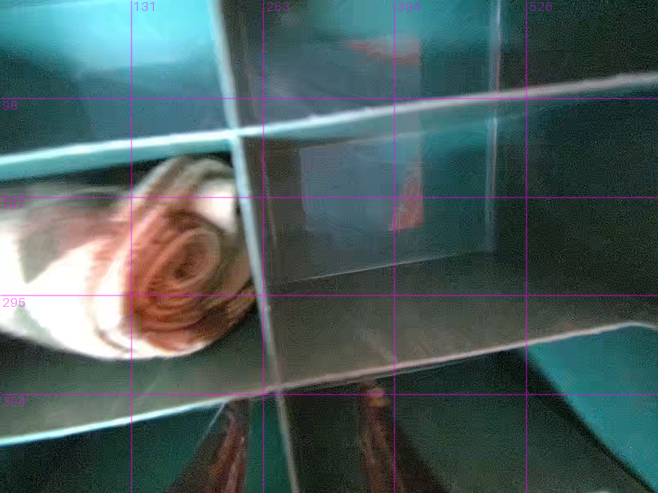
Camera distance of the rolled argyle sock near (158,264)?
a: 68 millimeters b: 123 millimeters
a: 68 millimeters
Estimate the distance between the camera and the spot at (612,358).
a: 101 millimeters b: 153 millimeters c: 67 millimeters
a: 101 millimeters
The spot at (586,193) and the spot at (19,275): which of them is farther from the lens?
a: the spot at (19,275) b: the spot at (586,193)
b: the spot at (586,193)
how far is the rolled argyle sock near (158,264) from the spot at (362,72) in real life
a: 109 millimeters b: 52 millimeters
a: 109 millimeters
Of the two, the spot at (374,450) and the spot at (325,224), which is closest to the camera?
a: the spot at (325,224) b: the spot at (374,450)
b: the spot at (374,450)
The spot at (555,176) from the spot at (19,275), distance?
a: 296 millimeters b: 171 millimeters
b: 171 millimeters
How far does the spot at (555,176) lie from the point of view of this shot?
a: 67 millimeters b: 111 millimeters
b: 111 millimeters
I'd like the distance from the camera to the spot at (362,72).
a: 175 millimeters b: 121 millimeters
b: 121 millimeters
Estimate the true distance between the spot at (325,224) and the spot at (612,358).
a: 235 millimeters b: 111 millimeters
b: 111 millimeters
